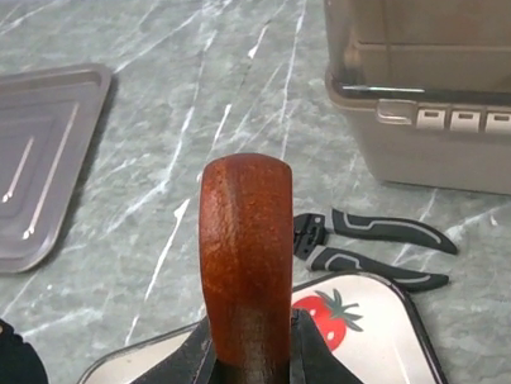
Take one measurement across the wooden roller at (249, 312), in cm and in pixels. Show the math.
True size ≈ 1.4 cm
Edges: (208, 312), (290, 312)
Size in pixels = 290 - 208 = 82 px
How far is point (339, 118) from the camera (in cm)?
49.5
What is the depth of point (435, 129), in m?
0.346
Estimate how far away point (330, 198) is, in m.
0.456
